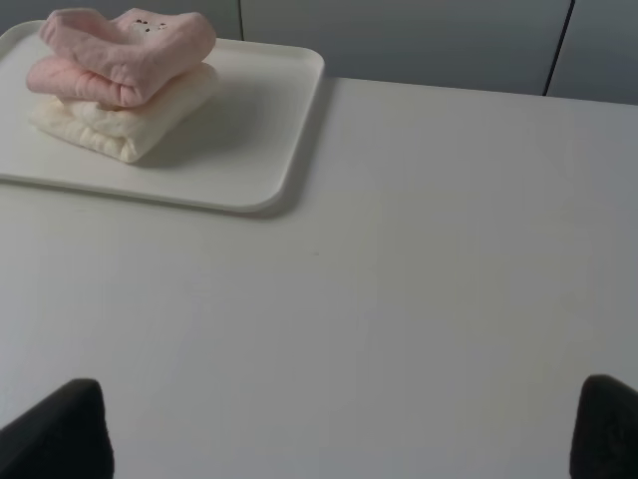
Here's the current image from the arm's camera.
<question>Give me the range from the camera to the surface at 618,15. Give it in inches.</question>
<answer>26.6 in</answer>
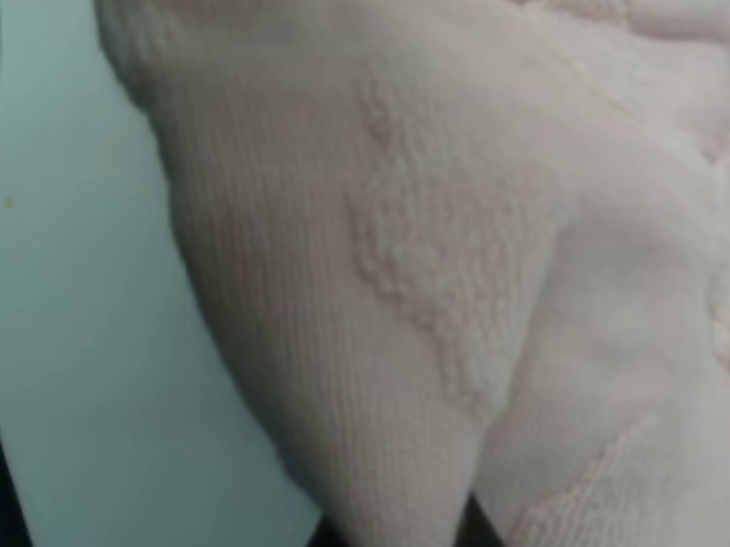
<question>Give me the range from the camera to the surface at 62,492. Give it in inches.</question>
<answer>8.1 in</answer>
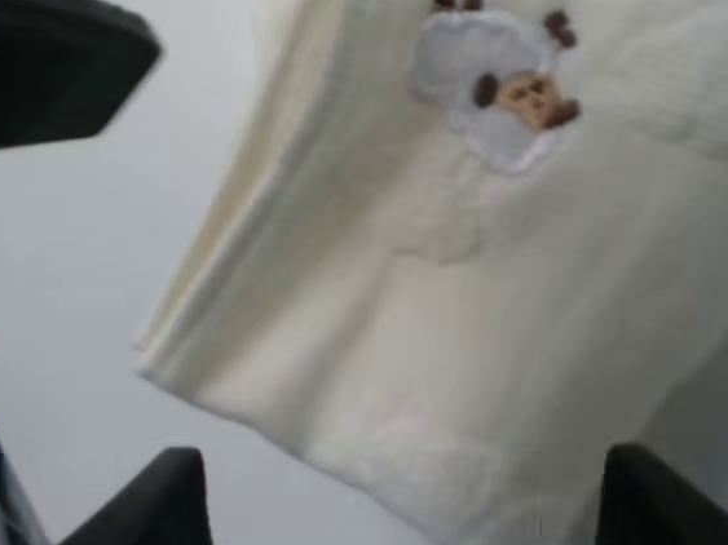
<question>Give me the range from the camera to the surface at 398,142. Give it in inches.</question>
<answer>7.6 in</answer>
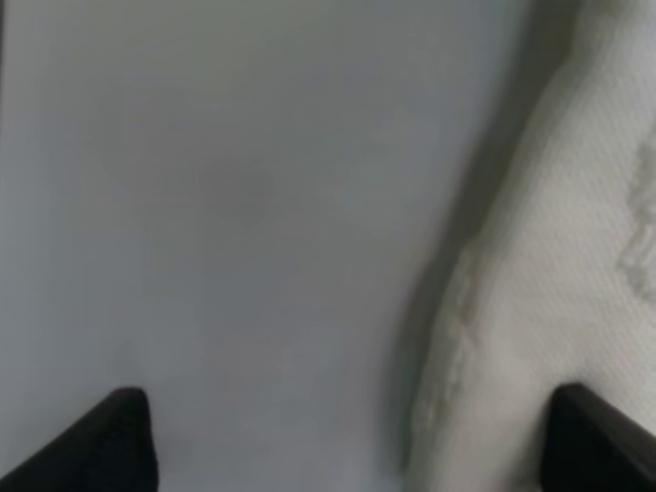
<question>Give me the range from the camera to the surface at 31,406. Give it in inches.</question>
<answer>4.8 in</answer>
